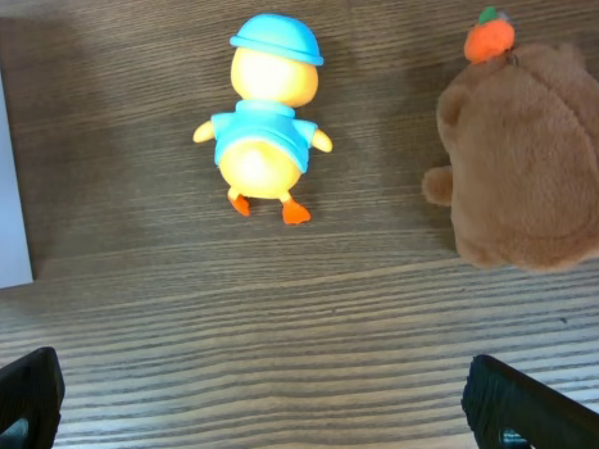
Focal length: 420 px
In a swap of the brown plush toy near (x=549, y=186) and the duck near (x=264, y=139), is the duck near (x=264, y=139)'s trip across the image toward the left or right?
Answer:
Right.
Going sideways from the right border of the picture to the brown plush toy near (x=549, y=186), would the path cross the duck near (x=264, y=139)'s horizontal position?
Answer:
No.
